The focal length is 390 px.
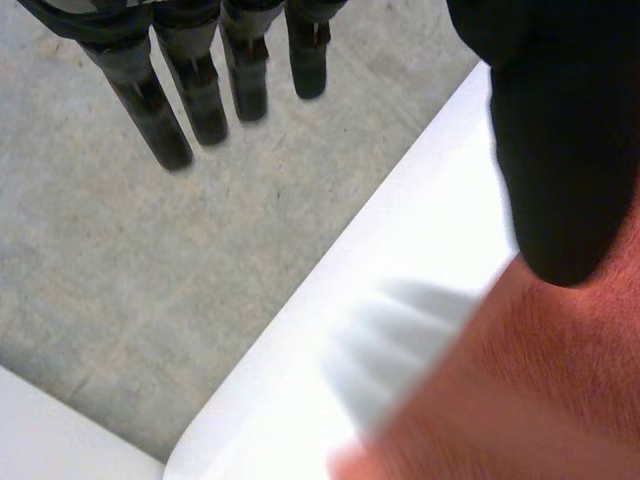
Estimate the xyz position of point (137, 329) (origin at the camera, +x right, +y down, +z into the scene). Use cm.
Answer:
(-22.8, 10.7, 48.6)

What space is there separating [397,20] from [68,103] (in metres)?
0.443

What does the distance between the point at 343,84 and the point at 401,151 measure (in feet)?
0.406

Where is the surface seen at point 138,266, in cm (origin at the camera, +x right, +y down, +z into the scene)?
(-22.5, 2.9, 48.3)

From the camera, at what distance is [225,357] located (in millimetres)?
514

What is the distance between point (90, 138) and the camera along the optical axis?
1.513 feet

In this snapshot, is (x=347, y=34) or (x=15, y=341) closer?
(x=15, y=341)

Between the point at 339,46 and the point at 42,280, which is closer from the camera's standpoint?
the point at 42,280

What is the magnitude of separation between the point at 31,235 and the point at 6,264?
0.042 m

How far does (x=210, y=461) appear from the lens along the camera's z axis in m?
0.367

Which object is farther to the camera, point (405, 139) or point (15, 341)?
point (405, 139)

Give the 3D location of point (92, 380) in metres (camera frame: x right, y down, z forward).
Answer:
(-0.280, 0.168, 0.476)

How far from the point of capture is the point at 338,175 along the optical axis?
543mm

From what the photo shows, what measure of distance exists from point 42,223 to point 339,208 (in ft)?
1.190

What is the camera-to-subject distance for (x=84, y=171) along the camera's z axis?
0.461m

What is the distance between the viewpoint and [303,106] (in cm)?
52.5

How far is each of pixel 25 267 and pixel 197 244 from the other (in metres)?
0.194

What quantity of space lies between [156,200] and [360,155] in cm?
27.6

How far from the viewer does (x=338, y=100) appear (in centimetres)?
53.8

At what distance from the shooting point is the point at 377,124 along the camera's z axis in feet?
1.817

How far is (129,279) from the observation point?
0.481 m
